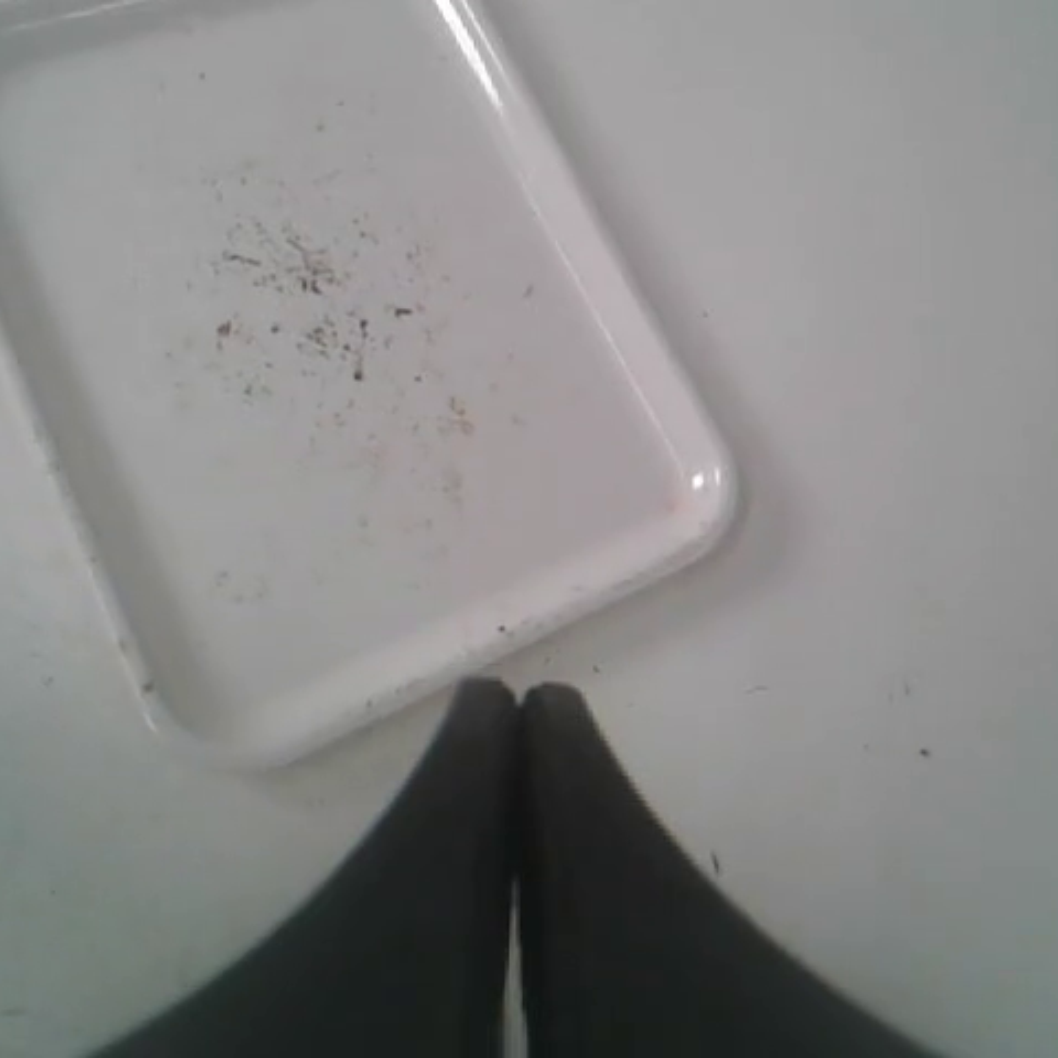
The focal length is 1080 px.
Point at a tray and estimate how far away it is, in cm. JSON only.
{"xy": [369, 419], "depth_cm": 34.2}
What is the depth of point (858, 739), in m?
0.34
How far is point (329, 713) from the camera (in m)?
0.31
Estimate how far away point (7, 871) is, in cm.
28.6
